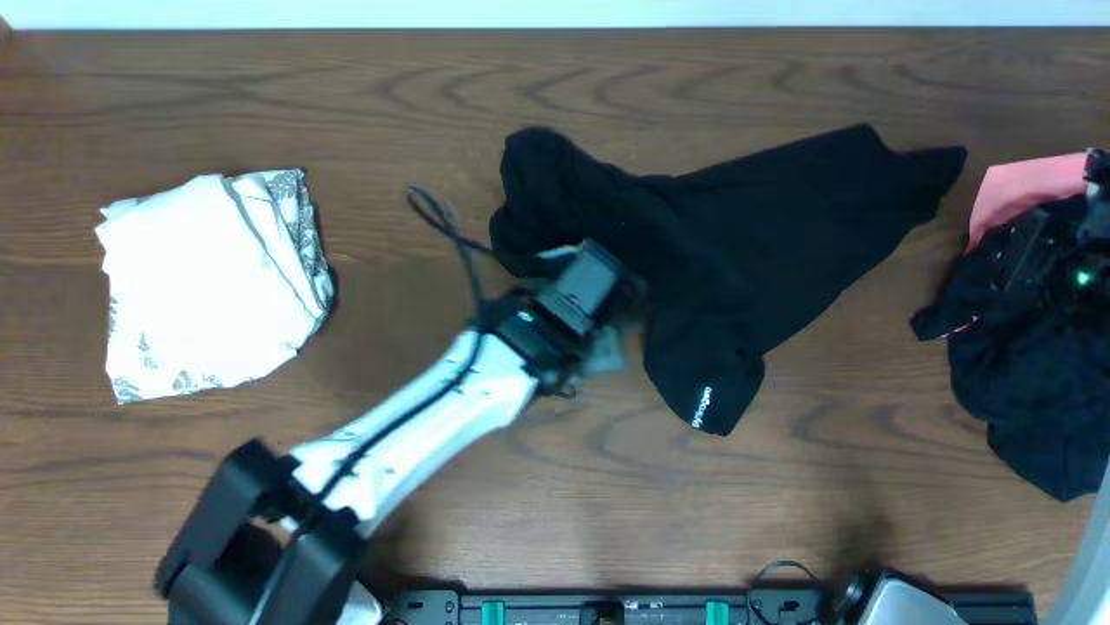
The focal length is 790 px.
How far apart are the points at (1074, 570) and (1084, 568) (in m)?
0.011
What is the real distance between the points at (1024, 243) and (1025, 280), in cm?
2.9
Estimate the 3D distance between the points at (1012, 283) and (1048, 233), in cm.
4.3
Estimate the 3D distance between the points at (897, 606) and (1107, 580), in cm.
26.3
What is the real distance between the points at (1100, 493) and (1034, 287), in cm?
20.2
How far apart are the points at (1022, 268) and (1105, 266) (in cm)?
5.7
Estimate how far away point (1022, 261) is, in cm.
58.9
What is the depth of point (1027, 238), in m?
0.583
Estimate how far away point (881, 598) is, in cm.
66.9
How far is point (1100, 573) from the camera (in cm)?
40.8
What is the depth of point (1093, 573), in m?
0.414
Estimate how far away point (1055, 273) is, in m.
0.575
